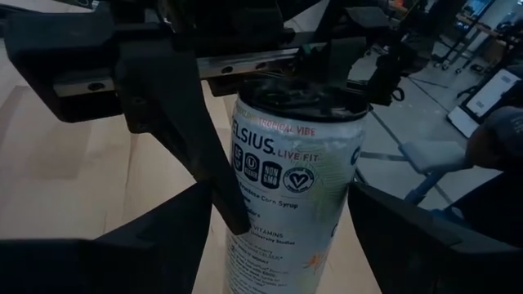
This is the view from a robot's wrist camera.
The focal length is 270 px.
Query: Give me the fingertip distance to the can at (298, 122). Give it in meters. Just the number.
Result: 0.03
